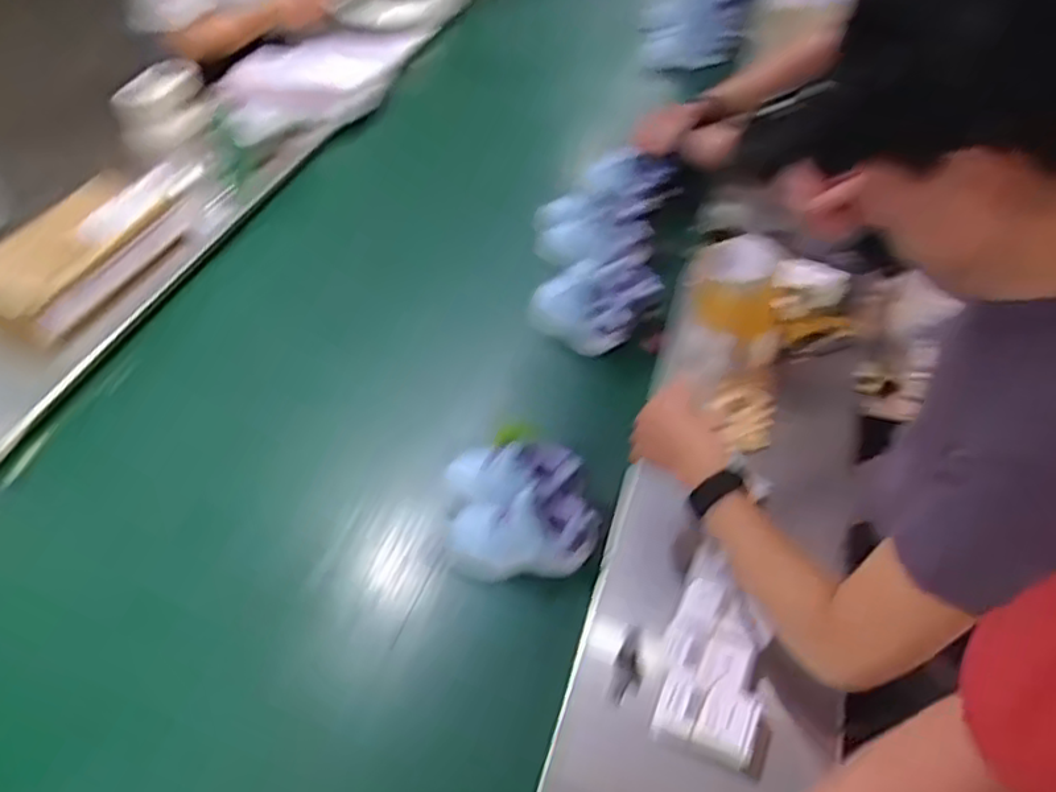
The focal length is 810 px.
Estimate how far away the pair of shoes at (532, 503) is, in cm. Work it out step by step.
Opposite edges: (449, 520), (601, 520)
Actual size ≈ 17.0 cm
Apparent size = 601 - 449 = 152 px
Depth = focal length × actual size / apparent size = 810 × 17.0 / 152 = 90.6 cm
